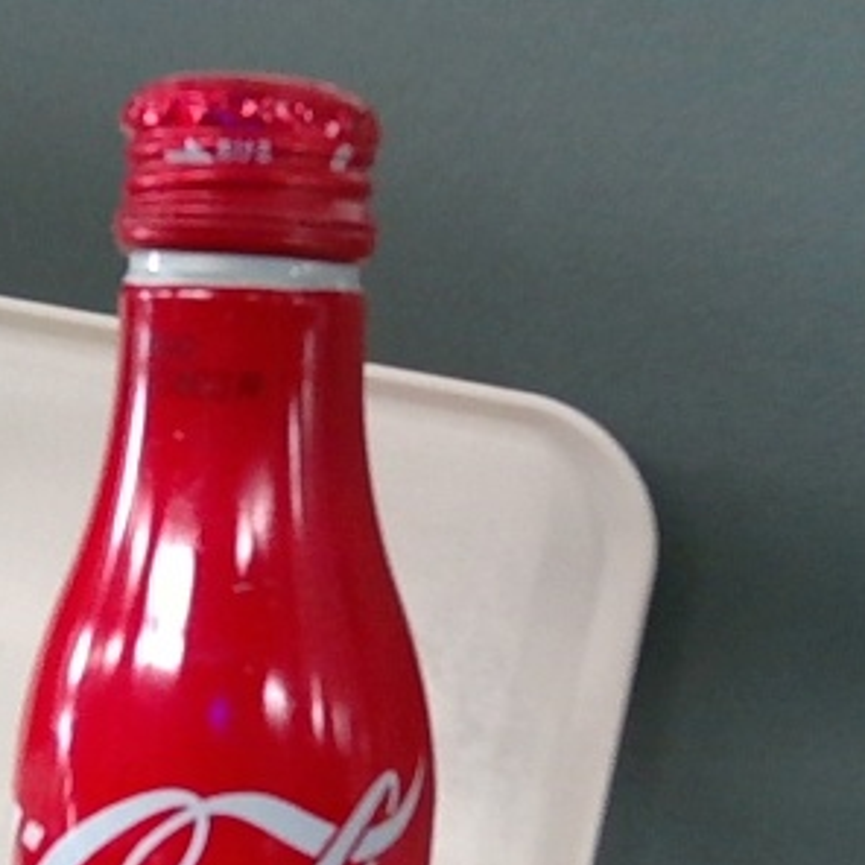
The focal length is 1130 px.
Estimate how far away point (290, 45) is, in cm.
28.8
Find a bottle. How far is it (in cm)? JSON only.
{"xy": [223, 775], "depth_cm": 11.1}
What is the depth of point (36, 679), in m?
0.126
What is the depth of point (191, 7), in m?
0.292
